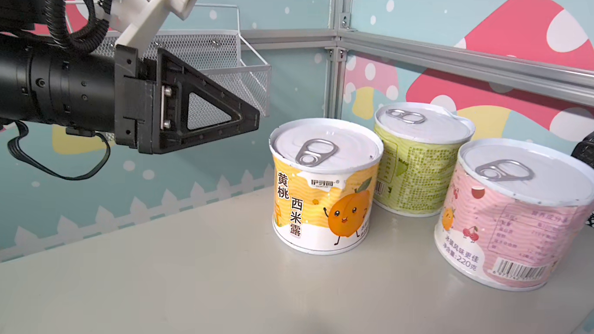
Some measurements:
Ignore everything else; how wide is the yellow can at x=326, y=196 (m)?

0.062

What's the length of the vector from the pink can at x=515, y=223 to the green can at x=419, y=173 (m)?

0.070

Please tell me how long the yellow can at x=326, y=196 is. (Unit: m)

0.093

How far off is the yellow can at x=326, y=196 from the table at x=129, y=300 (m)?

0.124

